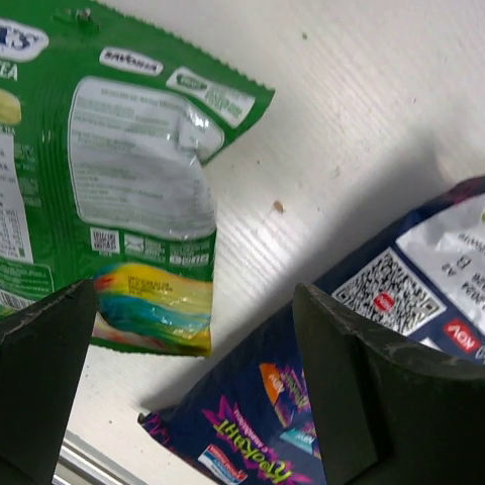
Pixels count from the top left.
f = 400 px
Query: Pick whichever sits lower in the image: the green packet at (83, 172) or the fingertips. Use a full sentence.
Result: In the image, the fingertips appear lower than the green packet at (83, 172).
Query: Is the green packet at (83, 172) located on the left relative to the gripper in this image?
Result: yes
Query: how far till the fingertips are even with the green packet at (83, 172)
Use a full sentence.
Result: Measured along the approach axis, the fingertips are short of the green packet at (83, 172) by 0.028m.
